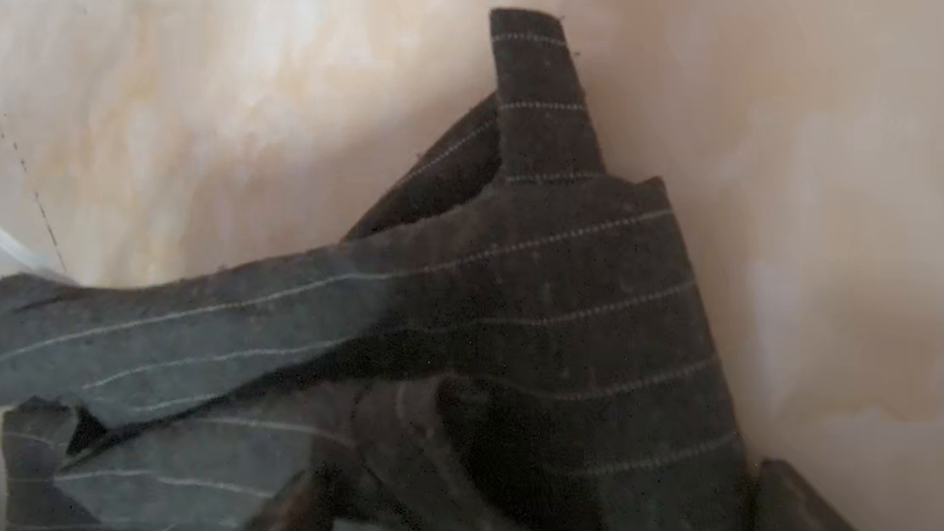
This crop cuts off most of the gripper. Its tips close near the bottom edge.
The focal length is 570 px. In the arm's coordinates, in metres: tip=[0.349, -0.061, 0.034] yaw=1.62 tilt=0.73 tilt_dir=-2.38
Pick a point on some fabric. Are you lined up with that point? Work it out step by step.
Fabric: pixel (552, 305)
Where the gripper would land if lowered vertically: (613, 450)
Error right in the image ≈ 0.006 m (measured in the arm's xy plane; from this camera angle, the point appears left of the landing spot)
Error up in the image ≈ 0.034 m
Image right, in the arm's axes = (cos(yaw), sin(yaw)) = (cos(1.62), sin(1.62)) = (-0.049, 0.999)
Image up, in the arm's axes = (-sin(yaw), cos(yaw)) = (-0.999, -0.049)
Move = error right * image right + error up * image up = 0.006 * (-0.049, 0.999) + 0.034 * (-0.999, -0.049) = (-0.034, 0.004) m
New position = tip + move = (0.349, -0.061) + (-0.034, 0.004) = (0.315, -0.057) m
Length of the move = sqrt((-0.034)^2 + 0.004^2) = 0.034 m
Lined up (within 0.02 m)? 0.034 >= 0.02, so no
